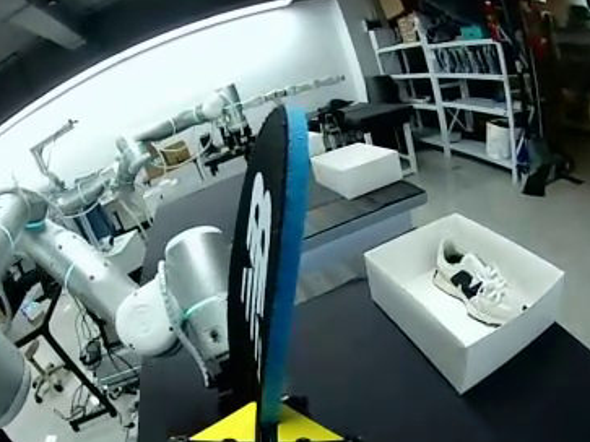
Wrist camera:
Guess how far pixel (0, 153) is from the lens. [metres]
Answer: 3.544 m
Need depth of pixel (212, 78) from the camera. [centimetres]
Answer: 428.1 cm
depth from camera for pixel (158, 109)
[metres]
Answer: 4.177 m
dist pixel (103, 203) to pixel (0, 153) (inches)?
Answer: 81.4 in
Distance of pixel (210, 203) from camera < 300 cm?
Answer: yes
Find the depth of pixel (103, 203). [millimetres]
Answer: 3778 mm
